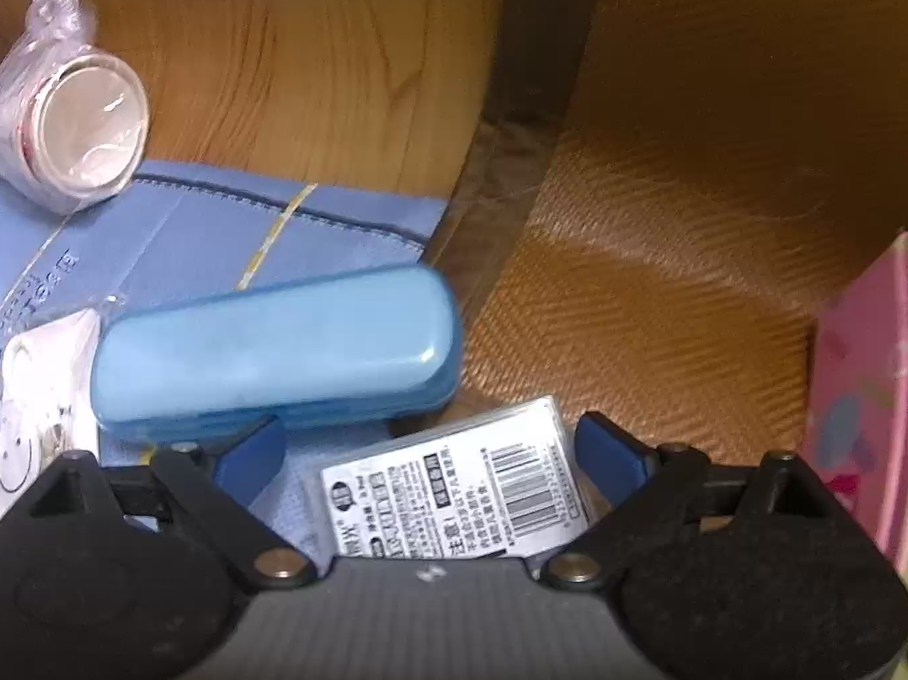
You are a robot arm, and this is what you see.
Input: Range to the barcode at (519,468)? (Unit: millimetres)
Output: 145 mm.
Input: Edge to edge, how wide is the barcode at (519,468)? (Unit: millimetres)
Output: 15 mm.
